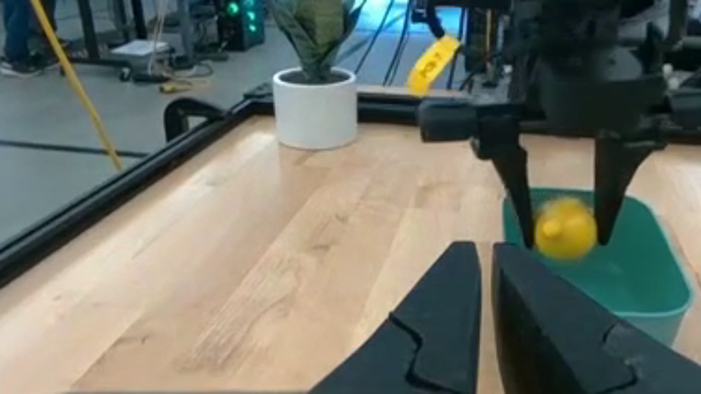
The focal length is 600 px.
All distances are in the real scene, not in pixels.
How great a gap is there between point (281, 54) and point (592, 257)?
14.148ft

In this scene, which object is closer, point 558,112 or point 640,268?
point 558,112

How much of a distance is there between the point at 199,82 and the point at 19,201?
5.285 ft

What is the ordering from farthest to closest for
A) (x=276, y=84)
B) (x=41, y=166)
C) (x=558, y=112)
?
(x=41, y=166), (x=276, y=84), (x=558, y=112)

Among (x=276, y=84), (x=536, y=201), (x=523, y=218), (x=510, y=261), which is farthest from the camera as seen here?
(x=276, y=84)

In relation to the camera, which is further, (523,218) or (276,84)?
(276,84)

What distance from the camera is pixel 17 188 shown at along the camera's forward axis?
267.1cm

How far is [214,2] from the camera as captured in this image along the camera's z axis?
467.0cm

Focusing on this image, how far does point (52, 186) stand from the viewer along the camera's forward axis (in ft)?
8.801

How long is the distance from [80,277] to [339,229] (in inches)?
7.55

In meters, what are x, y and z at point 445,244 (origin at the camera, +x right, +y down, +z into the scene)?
(0.077, 0.038, 0.482)

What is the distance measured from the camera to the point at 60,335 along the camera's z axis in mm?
400

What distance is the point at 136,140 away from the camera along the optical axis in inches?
124.62

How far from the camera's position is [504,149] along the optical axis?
347 mm

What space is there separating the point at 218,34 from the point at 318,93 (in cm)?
433.0

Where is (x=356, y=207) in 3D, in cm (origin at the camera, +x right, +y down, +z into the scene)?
(0.7, 0.9, 54.9)

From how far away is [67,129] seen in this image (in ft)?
10.988

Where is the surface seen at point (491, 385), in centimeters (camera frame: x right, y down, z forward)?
(7.9, 10.5, 33.3)

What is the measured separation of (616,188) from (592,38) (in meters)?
0.109

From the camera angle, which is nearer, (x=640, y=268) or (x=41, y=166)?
(x=640, y=268)

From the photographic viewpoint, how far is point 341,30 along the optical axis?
0.654m

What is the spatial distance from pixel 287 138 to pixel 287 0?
0.495ft

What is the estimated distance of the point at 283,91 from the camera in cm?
67.4
